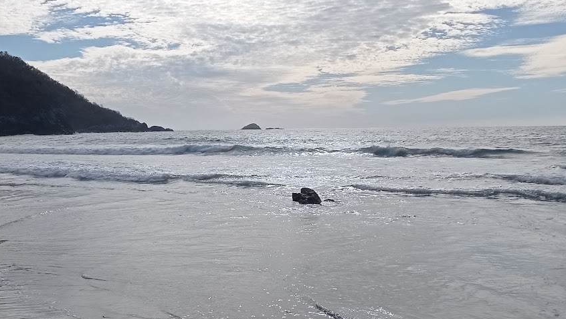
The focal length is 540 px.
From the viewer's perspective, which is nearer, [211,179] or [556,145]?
[211,179]

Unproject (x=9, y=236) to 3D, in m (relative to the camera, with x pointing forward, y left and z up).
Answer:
(9.60, 5.05, -1.44)

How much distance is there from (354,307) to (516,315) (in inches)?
64.9

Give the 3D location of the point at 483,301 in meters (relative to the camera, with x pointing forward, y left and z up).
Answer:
(6.69, -2.21, -1.56)

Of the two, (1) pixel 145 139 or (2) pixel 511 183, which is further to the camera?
(1) pixel 145 139

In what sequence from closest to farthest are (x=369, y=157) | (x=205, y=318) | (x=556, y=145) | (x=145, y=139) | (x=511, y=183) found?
1. (x=205, y=318)
2. (x=511, y=183)
3. (x=369, y=157)
4. (x=556, y=145)
5. (x=145, y=139)

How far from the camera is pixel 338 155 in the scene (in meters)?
36.3

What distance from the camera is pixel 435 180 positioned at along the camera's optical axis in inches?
815

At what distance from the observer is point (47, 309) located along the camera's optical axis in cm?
566

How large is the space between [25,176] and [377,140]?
139 feet

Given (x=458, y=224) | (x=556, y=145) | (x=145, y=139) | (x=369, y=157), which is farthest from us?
(x=145, y=139)

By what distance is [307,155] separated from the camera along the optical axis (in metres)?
35.1

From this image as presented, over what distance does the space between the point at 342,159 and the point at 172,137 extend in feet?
157

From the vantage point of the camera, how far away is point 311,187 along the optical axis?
18146 millimetres

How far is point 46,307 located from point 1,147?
41.9m

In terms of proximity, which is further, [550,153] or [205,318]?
[550,153]

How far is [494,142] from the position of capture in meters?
47.3

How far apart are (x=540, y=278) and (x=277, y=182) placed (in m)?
12.3

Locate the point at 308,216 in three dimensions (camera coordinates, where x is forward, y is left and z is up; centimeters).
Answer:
(1266, -52, -125)

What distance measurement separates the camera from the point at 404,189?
695 inches

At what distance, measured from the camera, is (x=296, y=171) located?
24001 millimetres

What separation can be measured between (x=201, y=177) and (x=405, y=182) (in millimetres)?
7577

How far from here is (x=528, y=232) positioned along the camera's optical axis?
1122cm
